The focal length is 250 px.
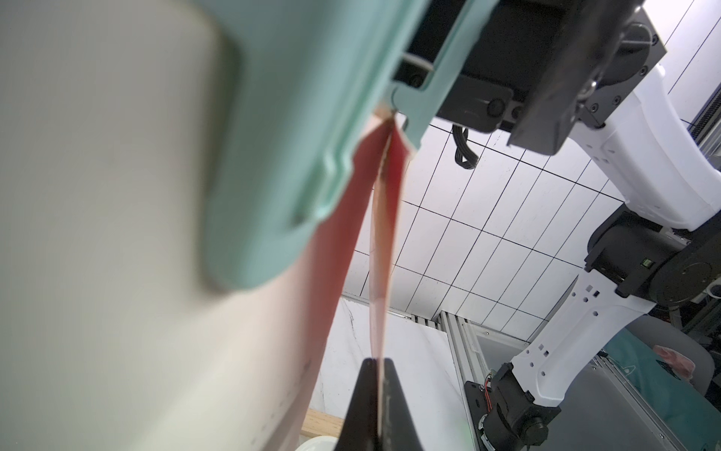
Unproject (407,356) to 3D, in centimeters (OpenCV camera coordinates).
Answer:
(7.4, 25.9, 53.9)

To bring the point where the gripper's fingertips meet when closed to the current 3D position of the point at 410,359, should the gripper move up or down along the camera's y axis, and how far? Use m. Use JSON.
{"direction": "down", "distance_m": 0.213}

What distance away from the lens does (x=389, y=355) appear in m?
0.526

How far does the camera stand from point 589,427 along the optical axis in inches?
21.14

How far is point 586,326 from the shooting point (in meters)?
0.335

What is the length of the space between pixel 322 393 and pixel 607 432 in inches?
24.54

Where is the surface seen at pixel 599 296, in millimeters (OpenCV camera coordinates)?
(289, 83, 323)

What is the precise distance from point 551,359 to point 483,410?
0.186 m

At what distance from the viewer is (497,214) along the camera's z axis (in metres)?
0.583

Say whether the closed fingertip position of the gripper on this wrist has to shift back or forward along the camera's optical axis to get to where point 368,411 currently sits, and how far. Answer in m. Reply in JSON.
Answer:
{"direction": "back", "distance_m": 0.028}

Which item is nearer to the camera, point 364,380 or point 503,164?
point 364,380

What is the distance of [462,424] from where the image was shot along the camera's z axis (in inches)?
17.97

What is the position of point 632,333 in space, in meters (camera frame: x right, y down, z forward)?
(0.962, 0.373, 0.935)

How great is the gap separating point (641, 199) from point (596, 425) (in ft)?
1.804

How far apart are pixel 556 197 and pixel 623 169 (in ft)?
1.159

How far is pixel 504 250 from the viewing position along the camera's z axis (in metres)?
0.616

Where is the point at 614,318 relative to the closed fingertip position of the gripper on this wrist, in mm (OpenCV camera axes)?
(308, 59, 227)

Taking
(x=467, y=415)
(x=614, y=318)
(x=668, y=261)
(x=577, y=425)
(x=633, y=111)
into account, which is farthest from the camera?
(x=577, y=425)

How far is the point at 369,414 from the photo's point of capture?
6.7 centimetres

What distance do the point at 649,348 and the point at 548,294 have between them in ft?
2.054

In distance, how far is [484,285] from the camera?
2.160 feet

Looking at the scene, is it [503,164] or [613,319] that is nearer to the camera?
[613,319]

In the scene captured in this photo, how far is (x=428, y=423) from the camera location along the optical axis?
0.437 meters

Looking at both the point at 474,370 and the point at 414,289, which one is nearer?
the point at 474,370

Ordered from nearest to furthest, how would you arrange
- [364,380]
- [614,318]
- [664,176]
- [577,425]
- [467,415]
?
1. [364,380]
2. [664,176]
3. [614,318]
4. [467,415]
5. [577,425]

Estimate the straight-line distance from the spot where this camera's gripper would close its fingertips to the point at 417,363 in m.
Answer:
0.496

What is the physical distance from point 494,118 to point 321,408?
444mm
